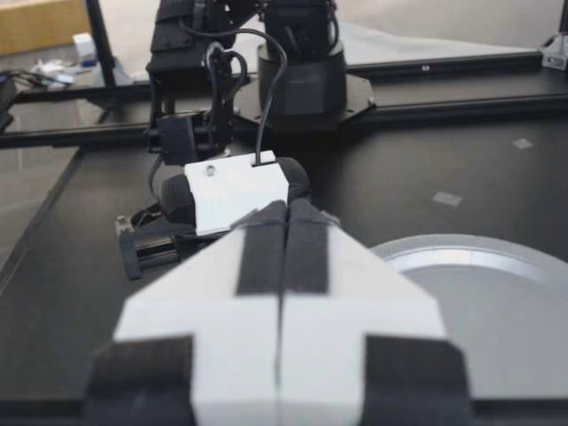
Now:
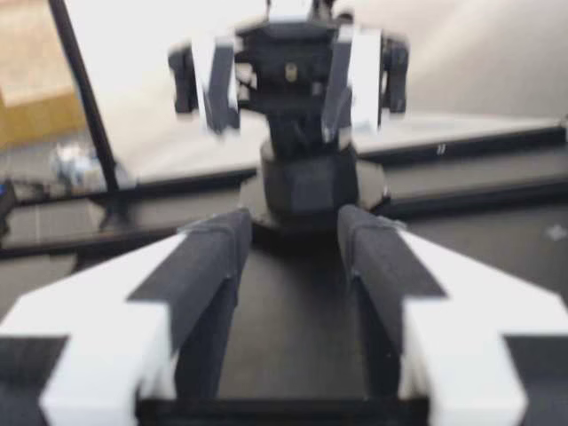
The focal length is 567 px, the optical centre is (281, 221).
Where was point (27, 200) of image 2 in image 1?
[26, 91]
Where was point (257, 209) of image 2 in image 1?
[252, 109]
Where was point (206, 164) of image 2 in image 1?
hidden
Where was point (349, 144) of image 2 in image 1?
[341, 51]
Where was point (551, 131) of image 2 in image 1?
[530, 56]
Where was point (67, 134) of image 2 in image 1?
[48, 48]
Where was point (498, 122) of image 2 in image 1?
[481, 47]
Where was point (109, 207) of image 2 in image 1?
[107, 106]
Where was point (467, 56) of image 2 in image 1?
out of view
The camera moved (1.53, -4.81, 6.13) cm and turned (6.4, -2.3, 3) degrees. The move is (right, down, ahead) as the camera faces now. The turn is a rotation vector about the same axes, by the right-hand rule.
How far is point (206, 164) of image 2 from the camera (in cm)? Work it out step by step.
In image 1: hidden, so can't triangulate
Depth ≈ 96.7 cm
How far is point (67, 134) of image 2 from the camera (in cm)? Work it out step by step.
In image 1: (48, 48)
Lens distortion: small
Without the rotation = (48, 48) rotated by (-6.4, 2.3, -3) degrees = (73, 128)
Shift in x = 73 − 67 = 6 px, too small to triangulate
Depth ≈ 368.2 cm
